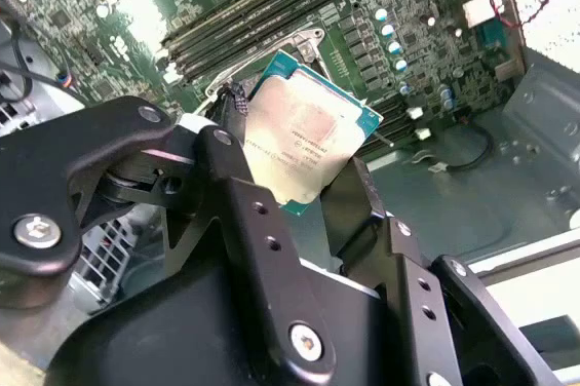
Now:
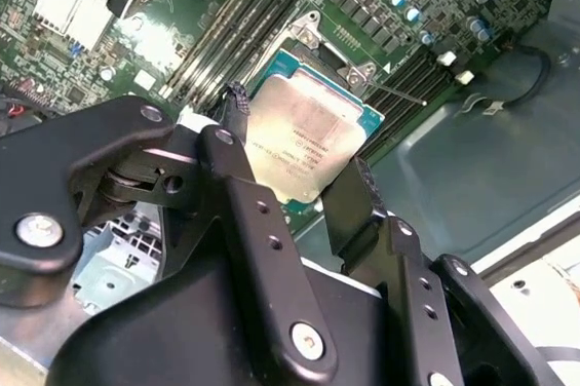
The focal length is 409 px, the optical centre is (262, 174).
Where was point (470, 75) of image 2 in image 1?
[428, 133]
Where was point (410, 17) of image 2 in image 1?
[397, 67]
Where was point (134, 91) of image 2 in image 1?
[124, 38]
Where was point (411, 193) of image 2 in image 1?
hidden
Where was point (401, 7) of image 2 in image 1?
[394, 55]
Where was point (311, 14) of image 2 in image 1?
[317, 31]
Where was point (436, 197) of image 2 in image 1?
hidden
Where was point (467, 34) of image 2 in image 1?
[436, 98]
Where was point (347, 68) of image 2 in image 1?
hidden
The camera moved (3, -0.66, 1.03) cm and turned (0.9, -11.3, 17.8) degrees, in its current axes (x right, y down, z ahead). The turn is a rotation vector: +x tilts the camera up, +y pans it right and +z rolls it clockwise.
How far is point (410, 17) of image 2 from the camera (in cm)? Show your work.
Match in image 1: (397, 67)
Lens distortion: small
Without the rotation = (397, 67) rotated by (-0.9, 11.3, -17.8) degrees = (449, 14)
Shift in x = 449 − 410 = 39 px
Pixels from centre = 449 − 262 = 187 px
Depth = (focal length × move right − pixels from centre × move ahead) / shift = (409 × 3 − 187 × 1.03) / 39 = (1227 − 192.61) / 39 = 1034.39 / 39 = 26.5 cm
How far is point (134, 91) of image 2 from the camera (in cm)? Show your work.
Match in image 1: (124, 38)
Lens distortion: small
Without the rotation = (124, 38) rotated by (-0.9, 11.3, -17.8) degrees = (177, 86)
Shift in x = 177 − 134 = 43 px
Pixels from centre = 177 − 262 = -85 px
Depth = (focal length × move right − pixels from centre × move ahead) / shift = (409 × 3 − (-85) × 1.03) / 43 = (1227 − (-87.55)) / 43 = 1314.55 / 43 = 30.6 cm
